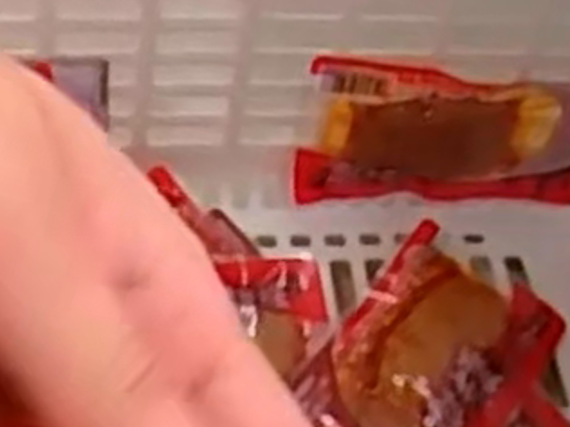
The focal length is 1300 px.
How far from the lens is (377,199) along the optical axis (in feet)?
1.62

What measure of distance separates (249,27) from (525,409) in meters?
0.16

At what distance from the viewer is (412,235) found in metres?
0.48

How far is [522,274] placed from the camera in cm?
49.1

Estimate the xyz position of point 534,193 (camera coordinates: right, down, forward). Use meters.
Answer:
(0.094, -0.007, 0.501)

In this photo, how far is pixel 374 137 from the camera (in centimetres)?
47.0

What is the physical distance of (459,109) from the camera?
0.47 m

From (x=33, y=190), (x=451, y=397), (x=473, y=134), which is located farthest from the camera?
(x=473, y=134)

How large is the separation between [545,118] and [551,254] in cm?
5.3

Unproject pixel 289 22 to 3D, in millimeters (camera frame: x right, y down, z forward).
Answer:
(1, -64, 438)

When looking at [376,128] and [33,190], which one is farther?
[376,128]

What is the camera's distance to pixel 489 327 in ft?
1.49

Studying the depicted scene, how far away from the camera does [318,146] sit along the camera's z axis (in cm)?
47.5

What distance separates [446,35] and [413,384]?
11.8cm

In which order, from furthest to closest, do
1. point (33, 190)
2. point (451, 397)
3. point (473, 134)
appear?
point (473, 134)
point (451, 397)
point (33, 190)

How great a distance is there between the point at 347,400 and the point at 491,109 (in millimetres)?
119

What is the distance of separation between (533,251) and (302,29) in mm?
128

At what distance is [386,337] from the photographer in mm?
441

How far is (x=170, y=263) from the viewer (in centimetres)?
18.1

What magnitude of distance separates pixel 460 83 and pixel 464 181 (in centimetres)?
4.9

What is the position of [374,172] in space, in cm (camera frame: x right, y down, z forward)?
(3.2, -1.5, 48.0)

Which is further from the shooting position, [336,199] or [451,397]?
[336,199]
